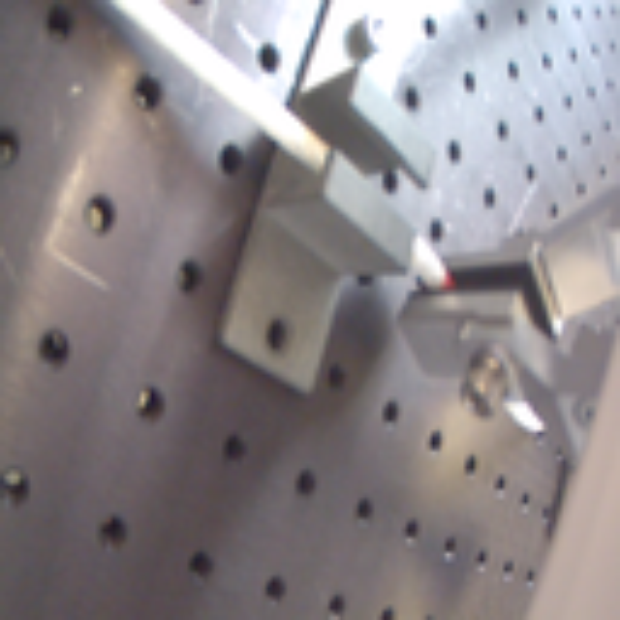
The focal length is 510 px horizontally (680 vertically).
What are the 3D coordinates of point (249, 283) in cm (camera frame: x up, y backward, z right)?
(0.6, -12.6, -1.6)

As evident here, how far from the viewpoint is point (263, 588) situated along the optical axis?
0.136 m

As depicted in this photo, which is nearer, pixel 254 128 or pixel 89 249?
pixel 89 249

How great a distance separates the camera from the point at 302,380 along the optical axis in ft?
0.445

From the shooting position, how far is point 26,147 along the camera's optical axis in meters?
0.096

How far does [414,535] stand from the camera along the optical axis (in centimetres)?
17.4

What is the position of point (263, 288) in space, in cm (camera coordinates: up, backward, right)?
(0.5, -12.8, -1.3)

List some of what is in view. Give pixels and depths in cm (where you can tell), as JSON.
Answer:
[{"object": "fixture", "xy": [326, 230], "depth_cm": 12.2}, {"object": "cable", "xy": [220, 79]}]

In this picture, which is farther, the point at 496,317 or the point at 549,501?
the point at 549,501

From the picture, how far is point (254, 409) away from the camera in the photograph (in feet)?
0.434

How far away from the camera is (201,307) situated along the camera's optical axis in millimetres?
122

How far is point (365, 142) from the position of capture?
128mm

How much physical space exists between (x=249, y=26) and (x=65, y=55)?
0.049 m

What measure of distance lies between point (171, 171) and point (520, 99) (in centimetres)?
16.0

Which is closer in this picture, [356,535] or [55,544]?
[55,544]

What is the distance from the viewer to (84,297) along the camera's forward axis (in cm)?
10.5

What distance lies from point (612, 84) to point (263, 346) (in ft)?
0.906

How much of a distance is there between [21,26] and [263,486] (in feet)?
0.346
